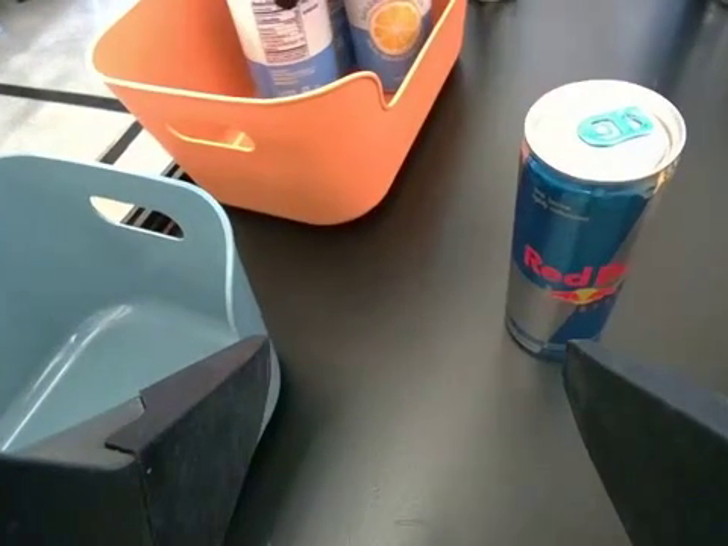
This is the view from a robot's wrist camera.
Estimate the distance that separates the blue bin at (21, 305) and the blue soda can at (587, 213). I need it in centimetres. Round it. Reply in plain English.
The distance from the blue bin at (21, 305) to the blue soda can at (587, 213) is 31 cm.
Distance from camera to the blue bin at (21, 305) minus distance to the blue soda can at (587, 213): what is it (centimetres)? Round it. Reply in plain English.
The distance from the camera to the blue bin at (21, 305) exceeds that to the blue soda can at (587, 213) by 12 cm.
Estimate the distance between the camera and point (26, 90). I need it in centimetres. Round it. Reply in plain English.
By my estimate, point (26, 90) is 229 cm from the camera.
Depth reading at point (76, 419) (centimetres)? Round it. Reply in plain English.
The photo places point (76, 419) at a depth of 29 cm.
